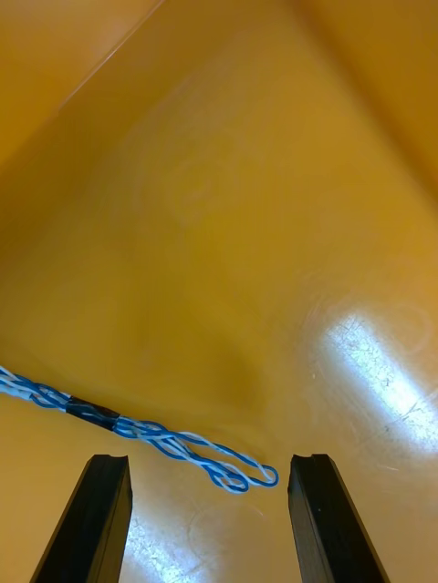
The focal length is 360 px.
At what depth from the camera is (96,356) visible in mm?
126

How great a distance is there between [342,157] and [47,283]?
0.104 meters

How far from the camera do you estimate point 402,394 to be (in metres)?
0.131

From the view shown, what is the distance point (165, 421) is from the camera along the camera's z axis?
131 millimetres

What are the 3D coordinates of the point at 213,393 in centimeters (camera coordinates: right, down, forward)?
(0.1, 3.7, 12.9)

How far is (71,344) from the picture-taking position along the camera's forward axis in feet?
0.409

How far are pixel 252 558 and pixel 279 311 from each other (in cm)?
10.4

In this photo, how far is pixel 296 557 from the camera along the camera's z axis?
0.144 metres

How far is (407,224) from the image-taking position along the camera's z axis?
0.389ft

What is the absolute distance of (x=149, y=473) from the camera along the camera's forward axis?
13.5cm

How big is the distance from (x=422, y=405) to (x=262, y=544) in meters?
0.083

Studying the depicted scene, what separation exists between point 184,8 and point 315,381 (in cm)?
12.6

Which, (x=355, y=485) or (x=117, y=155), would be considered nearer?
(x=117, y=155)

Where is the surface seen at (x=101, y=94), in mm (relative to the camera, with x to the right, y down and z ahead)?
(-33, -60, 108)

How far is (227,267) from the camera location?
12.0 cm

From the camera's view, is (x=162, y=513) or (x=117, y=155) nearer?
(x=117, y=155)

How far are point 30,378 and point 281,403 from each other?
0.090m

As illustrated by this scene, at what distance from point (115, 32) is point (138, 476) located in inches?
5.83

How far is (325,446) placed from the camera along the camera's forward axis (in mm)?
135

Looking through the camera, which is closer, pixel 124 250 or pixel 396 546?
pixel 124 250

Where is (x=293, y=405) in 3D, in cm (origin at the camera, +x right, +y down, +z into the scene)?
(3.0, 4.2, 13.1)
